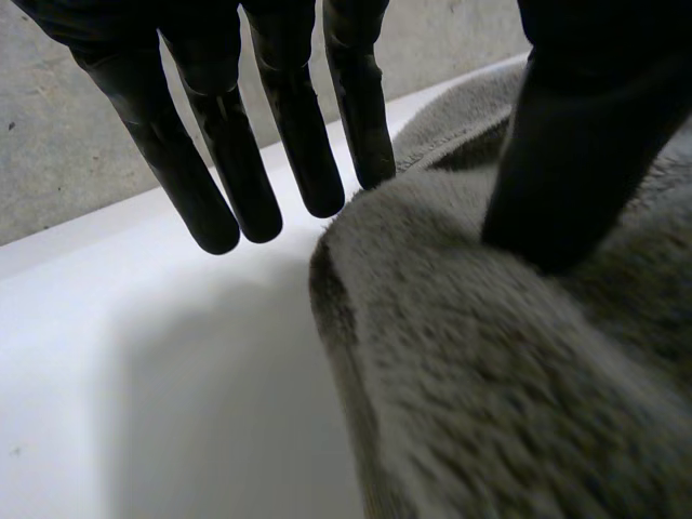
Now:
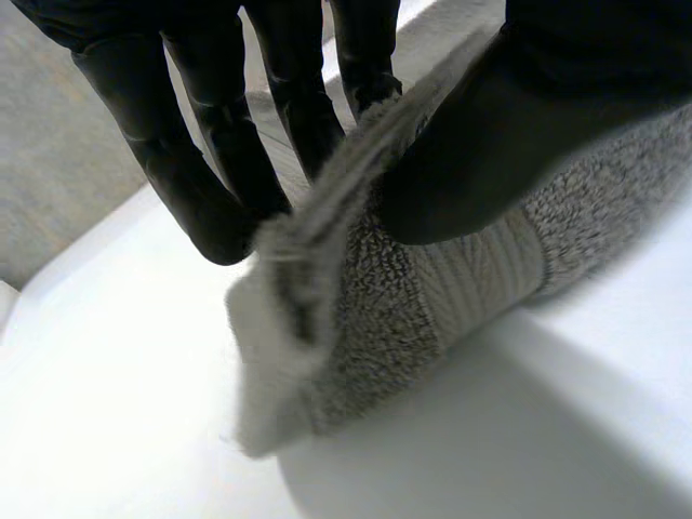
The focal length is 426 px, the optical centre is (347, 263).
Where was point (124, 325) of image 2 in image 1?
out of view
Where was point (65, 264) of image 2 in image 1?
out of view
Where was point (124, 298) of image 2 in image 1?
out of view
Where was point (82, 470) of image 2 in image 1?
out of view
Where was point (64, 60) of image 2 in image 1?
out of view
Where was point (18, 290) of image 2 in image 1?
out of view
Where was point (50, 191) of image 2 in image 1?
out of view
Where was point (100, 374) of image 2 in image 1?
out of view
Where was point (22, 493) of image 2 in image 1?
out of view
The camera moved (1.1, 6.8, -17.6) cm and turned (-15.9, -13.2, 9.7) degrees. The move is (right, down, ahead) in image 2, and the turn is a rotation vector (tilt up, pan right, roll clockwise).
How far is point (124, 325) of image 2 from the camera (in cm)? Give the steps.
Same point in image 1: out of view, so can't triangulate
Depth ≈ 34.6 cm
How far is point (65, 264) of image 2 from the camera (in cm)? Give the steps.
Same point in image 1: out of view, so can't triangulate
Depth ≈ 55.9 cm
